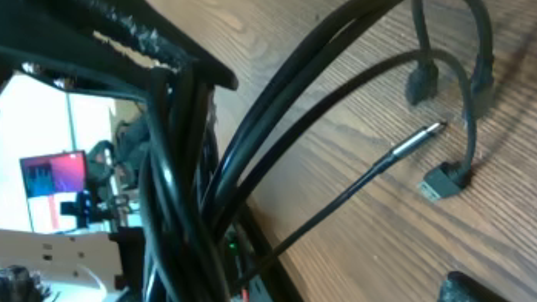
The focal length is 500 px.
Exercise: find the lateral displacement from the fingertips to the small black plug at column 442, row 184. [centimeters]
right 9.9
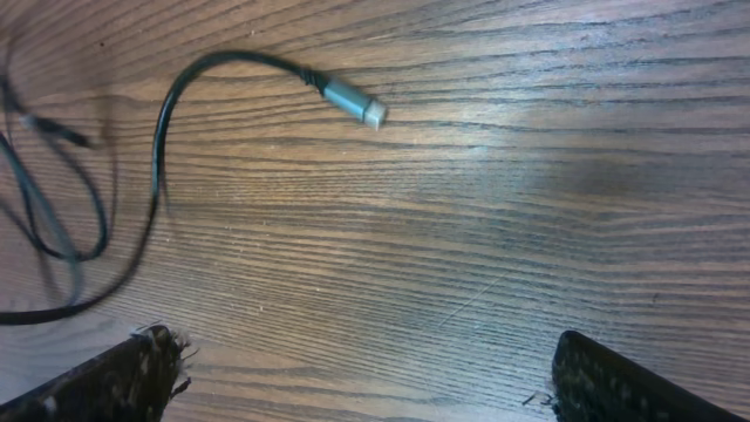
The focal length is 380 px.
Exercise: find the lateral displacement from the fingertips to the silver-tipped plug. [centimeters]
left 1.4
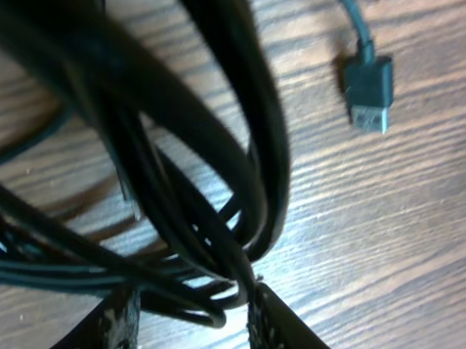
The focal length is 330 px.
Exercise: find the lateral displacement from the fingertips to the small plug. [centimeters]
right 6.1
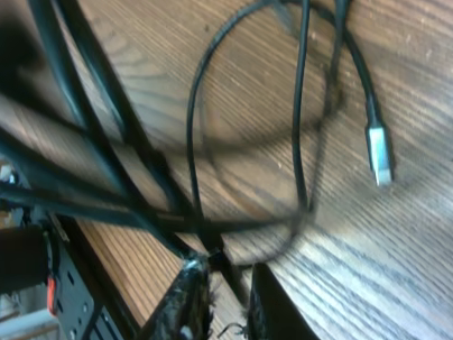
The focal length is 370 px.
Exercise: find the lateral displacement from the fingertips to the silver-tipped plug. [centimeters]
right 7.4
